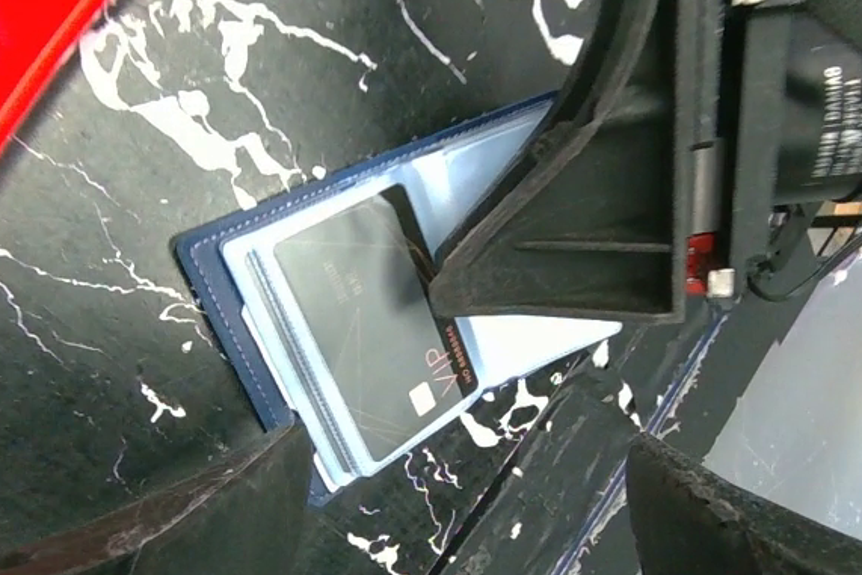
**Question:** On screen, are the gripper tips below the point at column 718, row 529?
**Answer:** No.

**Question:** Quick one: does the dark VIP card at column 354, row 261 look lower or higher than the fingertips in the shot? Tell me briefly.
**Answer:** The dark VIP card at column 354, row 261 is higher in the shot.

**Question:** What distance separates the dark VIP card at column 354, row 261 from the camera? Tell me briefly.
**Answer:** About 21.7cm from the camera.

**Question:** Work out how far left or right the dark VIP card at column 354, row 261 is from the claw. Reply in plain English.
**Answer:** 3.7cm to the left to line up with the dark VIP card at column 354, row 261.

